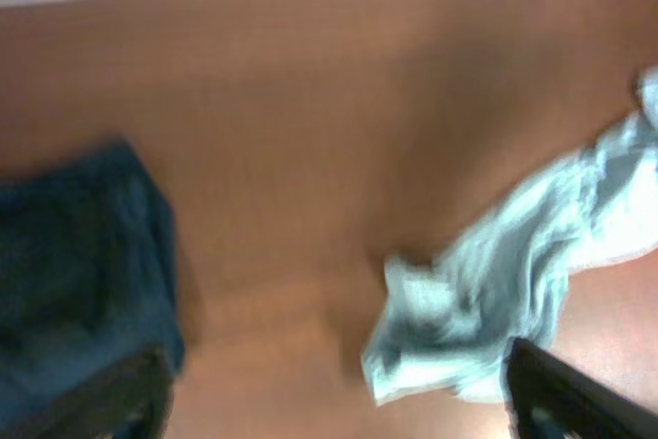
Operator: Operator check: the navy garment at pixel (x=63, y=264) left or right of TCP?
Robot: My answer: left.
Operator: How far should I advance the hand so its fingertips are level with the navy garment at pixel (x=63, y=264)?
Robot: About 247 mm.
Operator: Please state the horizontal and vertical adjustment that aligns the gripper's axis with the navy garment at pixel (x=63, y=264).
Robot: It's 264 mm left and 130 mm down.
